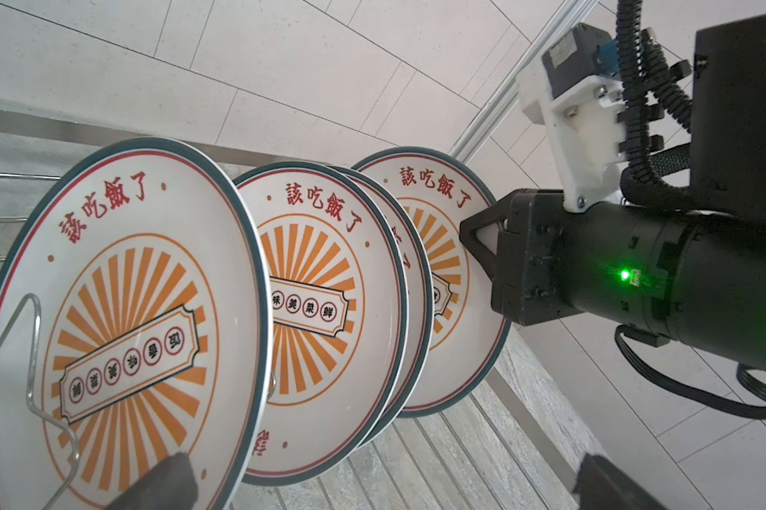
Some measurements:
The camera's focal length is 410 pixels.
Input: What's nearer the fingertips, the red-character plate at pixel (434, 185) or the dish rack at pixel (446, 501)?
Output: The red-character plate.
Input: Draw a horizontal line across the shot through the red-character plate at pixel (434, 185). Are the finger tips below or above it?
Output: Below.
